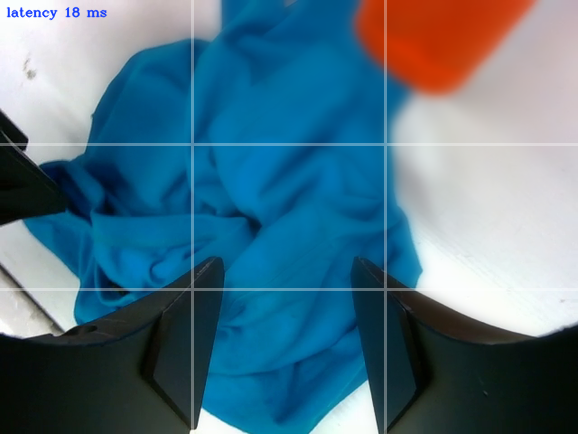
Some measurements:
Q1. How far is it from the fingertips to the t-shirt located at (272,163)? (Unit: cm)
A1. Around 8.8 centimetres, I'd say.

